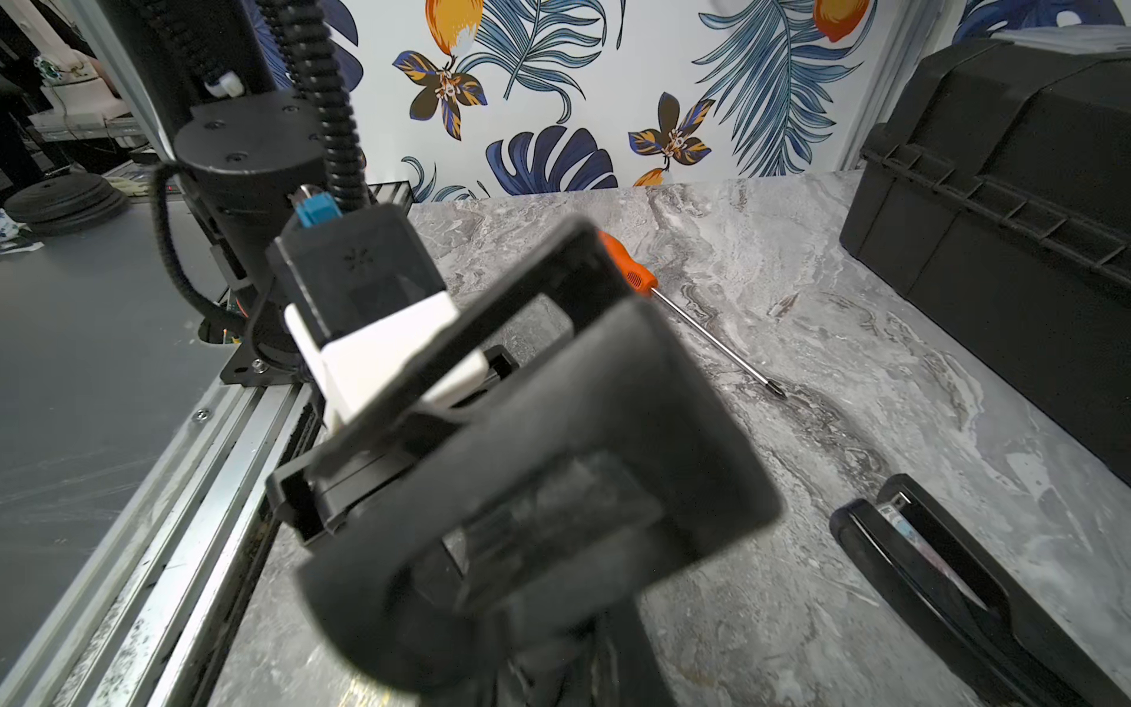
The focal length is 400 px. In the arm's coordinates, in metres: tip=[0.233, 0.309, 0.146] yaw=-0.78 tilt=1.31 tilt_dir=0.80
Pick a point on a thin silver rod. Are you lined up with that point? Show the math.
Thin silver rod: at (775, 389)
Spot straight below the gripper: (552, 699)
Gap right in the image ~ 0.176 m
Gap up in the image ~ 0.179 m
Image right, in the arm's axes = (cos(yaw), sin(yaw)) = (cos(-0.78), sin(-0.78)) = (0.711, -0.703)
Image up, in the arm's axes = (-sin(yaw), cos(yaw)) = (0.703, 0.711)
Move = gap right * image right + gap up * image up = 0.176 * (0.711, -0.703) + 0.179 * (0.703, 0.711) = (0.251, 0.004) m
Target = tip + move = (0.233, 0.309) + (0.251, 0.004) = (0.484, 0.313) m
Length of the move = sqrt(0.251**2 + 0.004**2) = 0.251 m
Lined up (within 0.02 m)? 0.251 >= 0.02, so no
